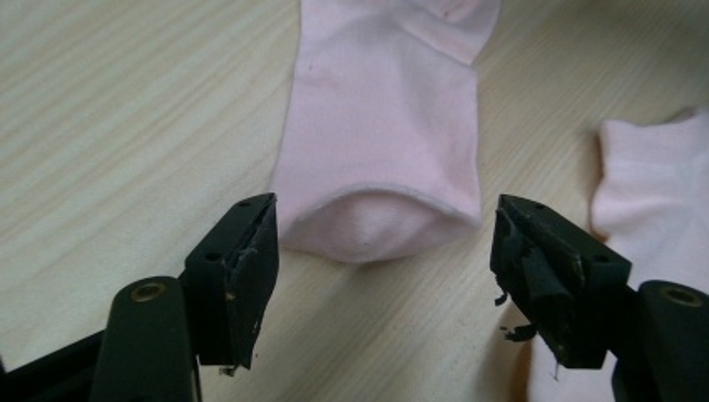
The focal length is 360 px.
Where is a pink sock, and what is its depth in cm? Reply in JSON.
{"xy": [375, 183], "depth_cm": 14.4}
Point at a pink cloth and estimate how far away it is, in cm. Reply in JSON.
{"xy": [651, 201], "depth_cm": 15.3}
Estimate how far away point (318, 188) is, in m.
0.143
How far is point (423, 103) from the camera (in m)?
0.162
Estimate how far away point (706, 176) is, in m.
0.166
